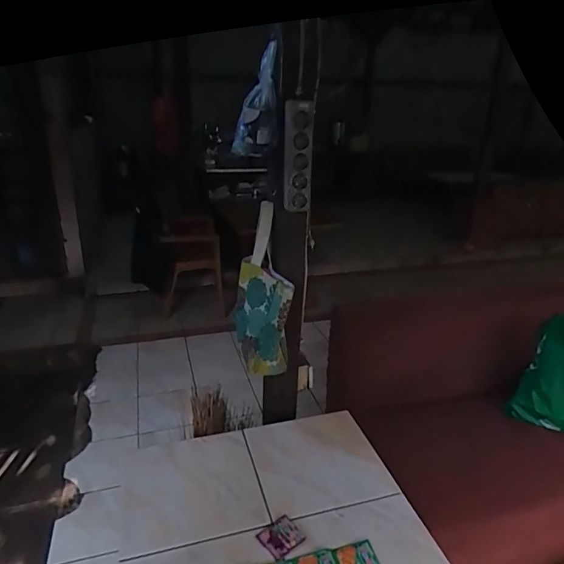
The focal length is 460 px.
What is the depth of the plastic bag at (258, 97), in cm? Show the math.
Opposite edges: (272, 39), (246, 156)
Actual size ≈ 27.0 cm
Size in pixels = √((272 − 246)² + (156 − 39)²) = 120 px
Depth = focal length × actual size ÷ size in pixels = 460 × 27.0 ÷ 120 = 103.5 cm
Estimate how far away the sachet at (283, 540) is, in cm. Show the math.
Opposite edges: (265, 549), (295, 524)
Actual size ≈ 7.6 cm
Size in pixels = √((295 − 265)² + (549 − 524)²) = 39 px
Depth = focal length × actual size ÷ size in pixels = 460 × 7.6 ÷ 39 = 89.6 cm
